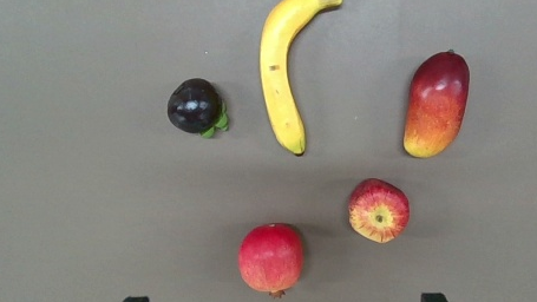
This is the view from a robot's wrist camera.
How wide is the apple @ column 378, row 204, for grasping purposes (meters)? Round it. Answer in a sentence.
The real width of the apple @ column 378, row 204 is roughly 0.07 m.
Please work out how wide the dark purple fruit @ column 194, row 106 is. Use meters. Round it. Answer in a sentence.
To fit around the dark purple fruit @ column 194, row 106, the fingers should spread 0.06 m.
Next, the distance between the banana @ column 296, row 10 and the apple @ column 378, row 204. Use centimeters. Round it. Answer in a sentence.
The banana @ column 296, row 10 and the apple @ column 378, row 204 sit about 23 cm from each other.
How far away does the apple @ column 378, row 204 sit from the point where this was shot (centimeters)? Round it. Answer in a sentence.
The distance between the lens and the apple @ column 378, row 204 is 51 cm.
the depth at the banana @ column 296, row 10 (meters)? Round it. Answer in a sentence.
The banana @ column 296, row 10 sits 0.50 m from the camera.
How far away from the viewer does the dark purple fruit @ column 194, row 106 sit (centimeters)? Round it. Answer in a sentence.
In this image, the depth of the dark purple fruit @ column 194, row 106 is roughly 50 cm.
